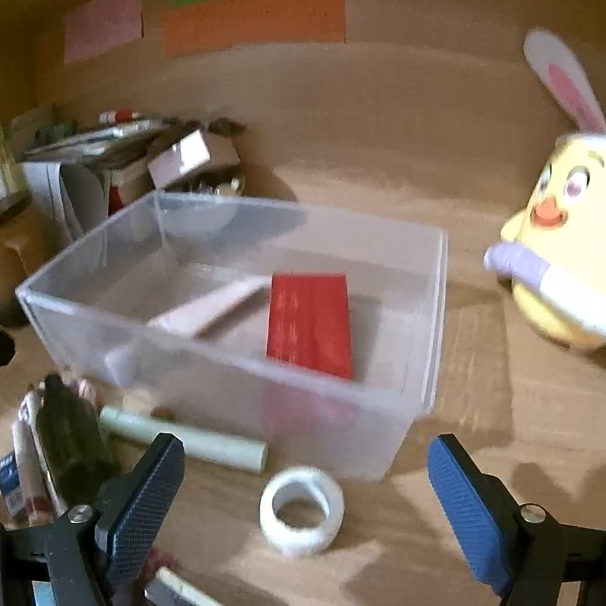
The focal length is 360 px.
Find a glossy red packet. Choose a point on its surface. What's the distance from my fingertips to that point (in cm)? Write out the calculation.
Where the fingertips would meet: at (307, 445), depth ≈ 12.9 cm
Glossy red packet: at (309, 324), depth ≈ 24.1 cm
Forward = object depth - fingertip depth = 24.1 - 12.9 = 11.2 cm
Right of the fingertips ≈ 0.2 cm
Down from the fingertips ≈ -5.1 cm
Distance = sqrt(forward^2 + right^2 + down^2) = sqrt(11.2^2 + 0.2^2 + (-5.1)^2) = 12.3 cm
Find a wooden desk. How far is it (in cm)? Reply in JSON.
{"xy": [428, 602], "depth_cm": 13.2}
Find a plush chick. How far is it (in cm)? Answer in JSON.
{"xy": [598, 250], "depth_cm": 17.6}
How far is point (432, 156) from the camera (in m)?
0.309
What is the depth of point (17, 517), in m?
0.147
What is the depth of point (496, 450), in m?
0.192
